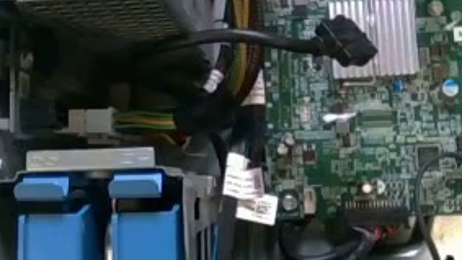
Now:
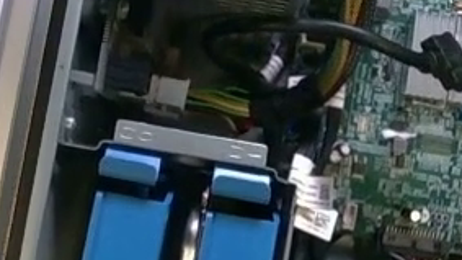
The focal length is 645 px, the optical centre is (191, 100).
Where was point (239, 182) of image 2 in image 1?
[131, 183]
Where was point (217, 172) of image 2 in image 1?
[115, 178]
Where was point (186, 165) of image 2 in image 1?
[99, 179]
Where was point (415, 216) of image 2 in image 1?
[367, 188]
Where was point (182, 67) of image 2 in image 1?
[133, 99]
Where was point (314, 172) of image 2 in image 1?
[249, 166]
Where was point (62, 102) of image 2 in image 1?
out of view
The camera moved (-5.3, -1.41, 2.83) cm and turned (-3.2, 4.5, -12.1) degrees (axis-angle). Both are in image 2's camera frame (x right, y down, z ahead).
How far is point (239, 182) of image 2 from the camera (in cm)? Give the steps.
Same point in image 1: (131, 183)
Lens distortion: small
Without the rotation = (131, 183) rotated by (3.2, -4.5, 12.1) degrees = (68, 128)
Disparity in x = 68 − 239 = -171 px
Pixels from centre = 68 − 191 = -123 px
Depth = (focal length × move right − pixels from centre × move ahead) / disparity = (645 × (-5.3) − (-123) × 2.83) / (-171) = (-3418.5 − (-348.09)) / (-171) = -3070.41 / (-171) = 18.0 cm
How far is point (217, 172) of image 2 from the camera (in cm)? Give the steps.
Same point in image 1: (115, 178)
Lens distortion: small
Without the rotation = (115, 178) rotated by (3.2, -4.5, 12.1) degrees = (53, 120)
Disparity in x = 53 − 217 = -164 px
Pixels from centre = 53 − 191 = -138 px
Depth = (focal length × move right − pixels from centre × move ahead) / disparity = (645 × (-5.3) − (-138) × 2.83) / (-164) = (-3418.5 − (-390.54)) / (-164) = -3027.96 / (-164) = 18.5 cm
